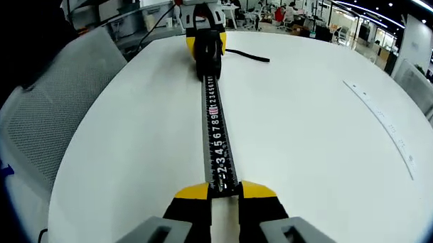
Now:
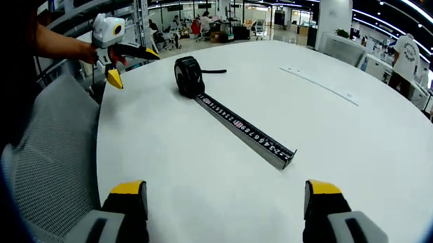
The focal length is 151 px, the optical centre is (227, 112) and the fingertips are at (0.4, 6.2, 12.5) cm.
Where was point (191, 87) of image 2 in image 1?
[202, 65]
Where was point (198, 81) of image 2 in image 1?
[214, 59]
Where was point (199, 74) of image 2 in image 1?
[215, 50]
